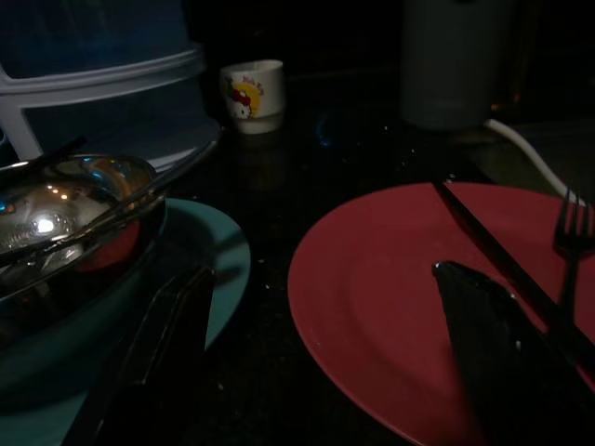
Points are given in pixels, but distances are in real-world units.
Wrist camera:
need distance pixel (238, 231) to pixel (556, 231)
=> approximately 21.1 centimetres
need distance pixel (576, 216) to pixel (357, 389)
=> approximately 19.7 centimetres
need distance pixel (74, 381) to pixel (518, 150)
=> approximately 52.0 centimetres
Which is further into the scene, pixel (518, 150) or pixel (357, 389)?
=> pixel (518, 150)
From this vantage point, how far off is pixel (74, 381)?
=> approximately 17.7 centimetres
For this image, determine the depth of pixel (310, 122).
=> approximately 52.9 centimetres
